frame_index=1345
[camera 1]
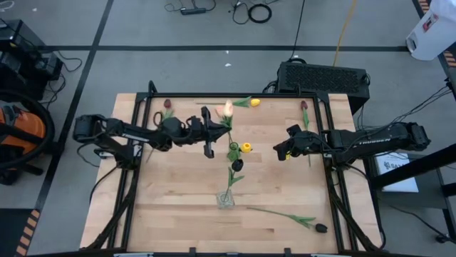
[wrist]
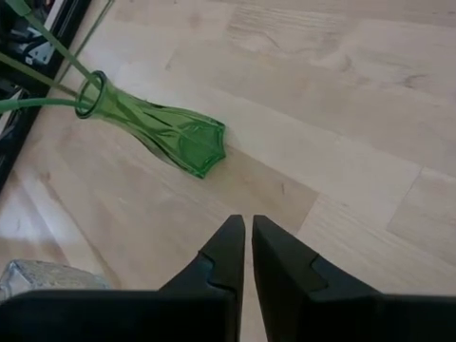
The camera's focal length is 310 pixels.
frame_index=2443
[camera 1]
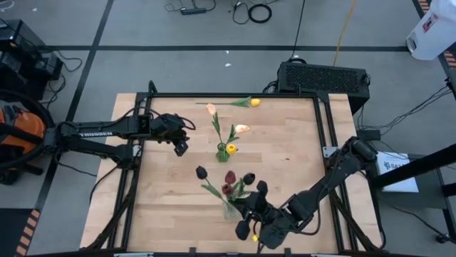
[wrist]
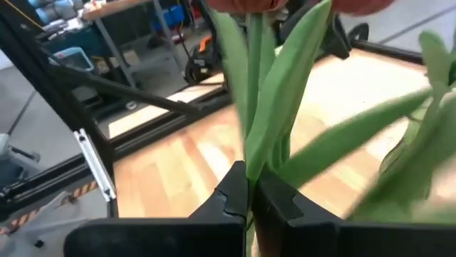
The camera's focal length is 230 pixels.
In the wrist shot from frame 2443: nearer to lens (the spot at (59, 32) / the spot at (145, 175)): The spot at (145, 175).
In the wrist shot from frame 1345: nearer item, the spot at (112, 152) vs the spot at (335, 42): The spot at (335, 42).
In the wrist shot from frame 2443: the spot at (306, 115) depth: 49.4 centimetres.
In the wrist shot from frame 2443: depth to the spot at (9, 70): 469.2 centimetres.
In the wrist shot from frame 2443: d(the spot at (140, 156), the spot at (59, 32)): 212.8 centimetres.
